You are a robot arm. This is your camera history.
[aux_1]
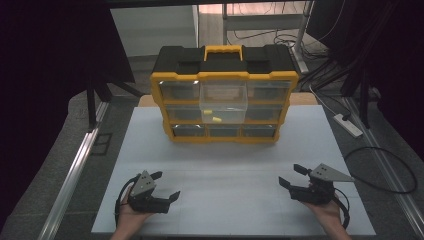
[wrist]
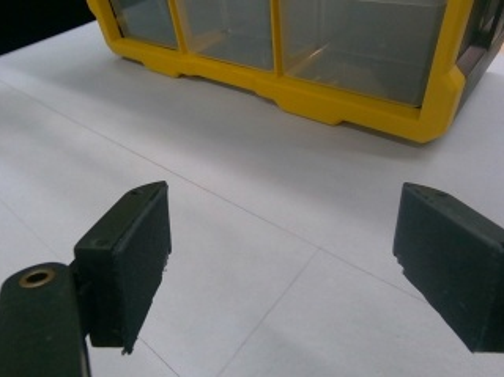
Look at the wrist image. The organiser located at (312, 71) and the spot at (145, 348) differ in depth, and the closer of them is the spot at (145, 348).
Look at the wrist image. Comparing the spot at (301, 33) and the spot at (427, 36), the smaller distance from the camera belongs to the spot at (427, 36).
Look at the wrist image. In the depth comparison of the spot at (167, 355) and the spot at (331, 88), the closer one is the spot at (167, 355).
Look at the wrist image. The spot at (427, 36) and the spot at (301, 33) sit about 8.9cm from each other.
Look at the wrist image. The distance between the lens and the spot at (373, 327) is 15.5cm.
